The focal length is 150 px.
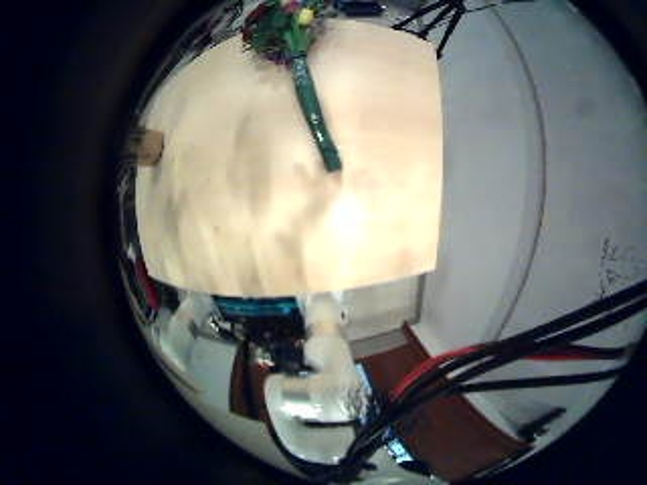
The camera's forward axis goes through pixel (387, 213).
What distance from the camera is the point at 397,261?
0.404 metres

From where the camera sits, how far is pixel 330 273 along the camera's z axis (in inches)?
13.35

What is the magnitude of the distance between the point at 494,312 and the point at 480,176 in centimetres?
75.8

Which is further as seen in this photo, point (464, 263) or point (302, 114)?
point (464, 263)

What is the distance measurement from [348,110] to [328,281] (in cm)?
41.0

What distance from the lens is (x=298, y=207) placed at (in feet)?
0.958

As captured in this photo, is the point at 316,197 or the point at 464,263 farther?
the point at 464,263

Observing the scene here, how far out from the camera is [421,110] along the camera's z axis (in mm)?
363

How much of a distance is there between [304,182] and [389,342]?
1665 mm

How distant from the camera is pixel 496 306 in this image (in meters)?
0.629

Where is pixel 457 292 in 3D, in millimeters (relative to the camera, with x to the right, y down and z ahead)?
(475, 536, 907)

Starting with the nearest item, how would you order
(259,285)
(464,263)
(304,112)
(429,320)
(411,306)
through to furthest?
(304,112), (259,285), (464,263), (429,320), (411,306)

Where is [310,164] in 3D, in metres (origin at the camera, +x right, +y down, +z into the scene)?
(-0.163, -0.102, 0.288)

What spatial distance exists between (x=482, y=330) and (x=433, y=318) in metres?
0.538

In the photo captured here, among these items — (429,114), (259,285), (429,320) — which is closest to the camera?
(259,285)

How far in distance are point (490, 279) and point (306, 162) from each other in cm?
94.9

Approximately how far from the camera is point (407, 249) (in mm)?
409

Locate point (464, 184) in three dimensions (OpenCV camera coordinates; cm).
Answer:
(45.2, -17.0, 83.9)

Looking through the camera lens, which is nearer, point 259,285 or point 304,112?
point 304,112

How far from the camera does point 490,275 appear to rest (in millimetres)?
686

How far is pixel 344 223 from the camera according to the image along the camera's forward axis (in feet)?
1.100

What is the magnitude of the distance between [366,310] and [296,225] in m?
1.284

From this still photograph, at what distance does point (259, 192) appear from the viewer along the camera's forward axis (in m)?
0.256
